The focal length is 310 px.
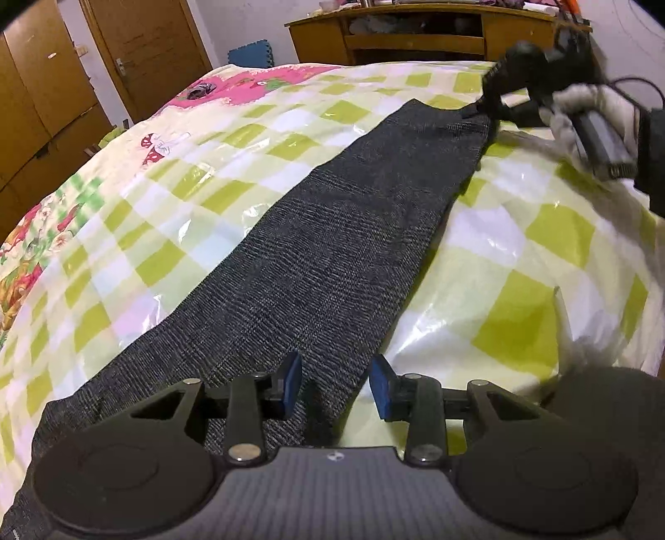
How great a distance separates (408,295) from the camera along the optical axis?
19.0 cm

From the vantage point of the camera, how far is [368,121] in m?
0.388

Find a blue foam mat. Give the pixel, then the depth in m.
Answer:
[249, 52], 1.892 m

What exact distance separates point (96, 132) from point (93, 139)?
0.052m

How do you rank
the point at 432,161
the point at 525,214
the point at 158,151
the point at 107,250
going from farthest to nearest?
1. the point at 158,151
2. the point at 107,250
3. the point at 432,161
4. the point at 525,214

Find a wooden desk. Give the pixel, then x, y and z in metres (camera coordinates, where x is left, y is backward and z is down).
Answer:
[416,38], at (-0.296, -0.827, -0.906)

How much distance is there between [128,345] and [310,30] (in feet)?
5.028

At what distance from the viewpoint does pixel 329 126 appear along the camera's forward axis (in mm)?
392

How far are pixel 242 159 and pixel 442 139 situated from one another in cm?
26.0

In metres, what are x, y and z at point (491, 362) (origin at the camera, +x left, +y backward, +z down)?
(-0.086, -0.152, 0.041)

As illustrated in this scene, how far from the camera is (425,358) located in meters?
0.162

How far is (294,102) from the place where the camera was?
50.3cm

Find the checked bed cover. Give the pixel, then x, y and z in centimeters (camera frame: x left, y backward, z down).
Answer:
[166,200], at (24.5, -39.1, -12.7)

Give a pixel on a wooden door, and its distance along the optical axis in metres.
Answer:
(146, 54), 1.662 metres

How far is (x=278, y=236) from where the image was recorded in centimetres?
27.0

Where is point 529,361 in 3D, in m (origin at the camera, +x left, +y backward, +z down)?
(-0.110, -0.146, 0.042)

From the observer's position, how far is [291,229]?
0.886 feet

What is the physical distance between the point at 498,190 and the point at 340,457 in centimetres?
27.2

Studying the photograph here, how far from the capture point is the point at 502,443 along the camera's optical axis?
58 mm

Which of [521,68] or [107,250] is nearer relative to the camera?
[521,68]

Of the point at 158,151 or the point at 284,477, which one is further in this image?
the point at 158,151
